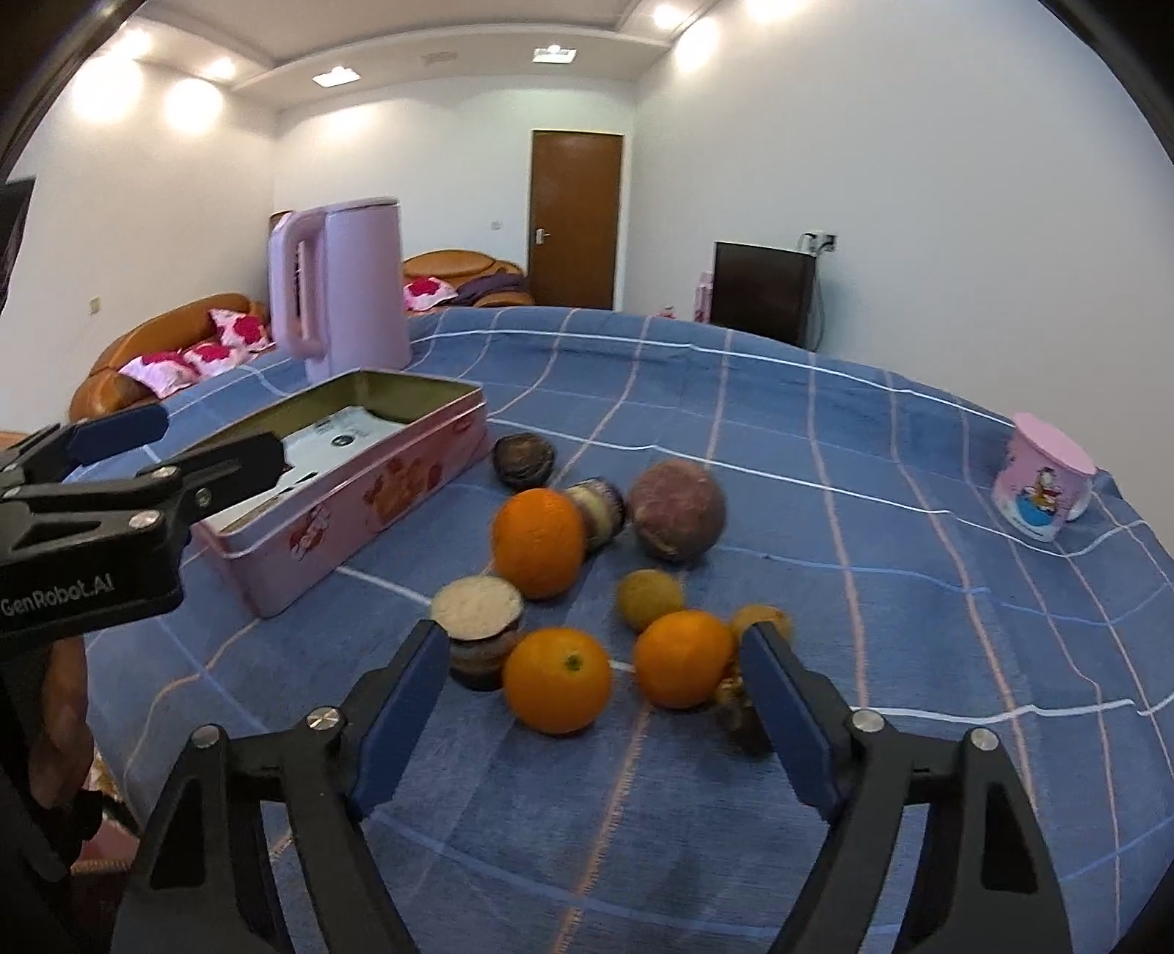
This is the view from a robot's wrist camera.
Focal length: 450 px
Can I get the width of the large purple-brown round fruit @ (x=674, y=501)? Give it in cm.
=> 4.5 centimetres
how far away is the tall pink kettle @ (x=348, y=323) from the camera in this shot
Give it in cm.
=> 41.5 centimetres
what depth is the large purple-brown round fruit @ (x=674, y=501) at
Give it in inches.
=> 7.9 inches
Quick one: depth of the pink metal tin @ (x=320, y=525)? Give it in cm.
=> 18.9 centimetres
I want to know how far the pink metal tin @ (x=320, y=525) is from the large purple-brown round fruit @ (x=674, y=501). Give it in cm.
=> 16.9 centimetres
